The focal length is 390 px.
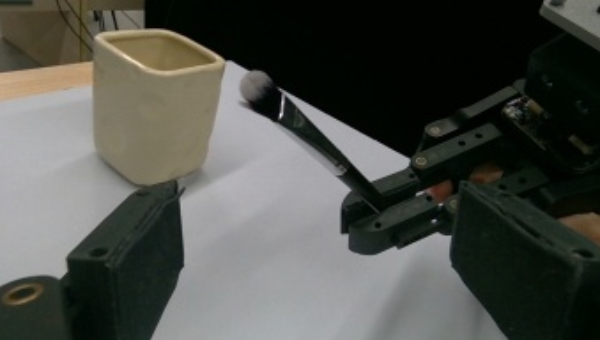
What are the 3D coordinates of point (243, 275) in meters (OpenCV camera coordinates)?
(-0.042, 0.077, 0.278)

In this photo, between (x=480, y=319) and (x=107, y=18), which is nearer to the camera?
(x=480, y=319)

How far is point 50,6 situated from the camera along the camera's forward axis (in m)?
1.346

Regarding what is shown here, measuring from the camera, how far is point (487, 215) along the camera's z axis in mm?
86

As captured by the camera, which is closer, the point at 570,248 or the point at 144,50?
the point at 570,248

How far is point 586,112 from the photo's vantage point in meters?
0.166

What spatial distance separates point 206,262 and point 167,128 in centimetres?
10.6

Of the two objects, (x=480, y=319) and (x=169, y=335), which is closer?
(x=169, y=335)

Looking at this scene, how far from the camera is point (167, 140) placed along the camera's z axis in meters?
0.295

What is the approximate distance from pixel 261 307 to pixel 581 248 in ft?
0.725

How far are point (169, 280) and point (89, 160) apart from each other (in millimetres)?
288

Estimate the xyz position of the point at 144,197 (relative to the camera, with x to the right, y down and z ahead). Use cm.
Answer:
(-3.6, 0.6, 8.6)

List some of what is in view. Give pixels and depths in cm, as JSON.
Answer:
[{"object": "brush", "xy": [303, 130], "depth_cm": 11.9}, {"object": "cup", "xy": [154, 103], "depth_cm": 27.1}]

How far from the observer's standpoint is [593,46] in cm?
15.6

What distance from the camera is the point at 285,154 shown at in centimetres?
43.6

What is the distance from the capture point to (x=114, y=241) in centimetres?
6.7

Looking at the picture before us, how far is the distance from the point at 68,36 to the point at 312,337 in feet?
5.555

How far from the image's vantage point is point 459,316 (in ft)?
1.022
